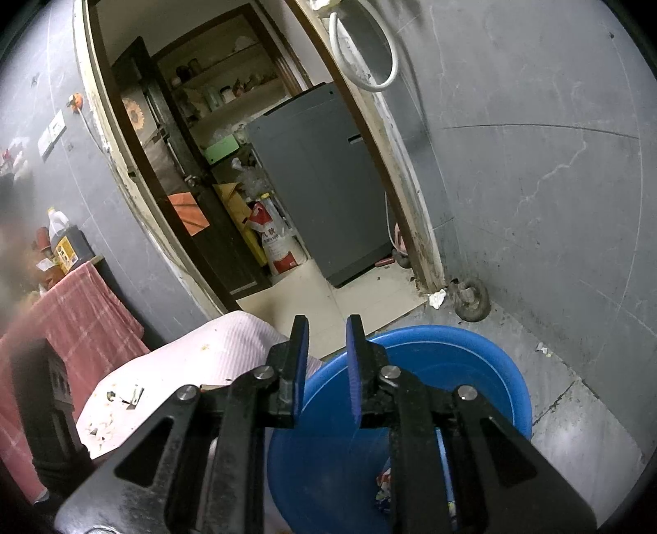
1. If I'm looking through this camera, how far away is the point at x=436, y=401?
Maybe 65 mm.
2. If you stretched a string from the point at x=355, y=367 straight to the point at x=336, y=238, how long would it be?
Straight line: 1048 mm.
3. Please compute the straight-line distance between the point at x=436, y=401 and the point at x=334, y=186.
About 1026 mm.
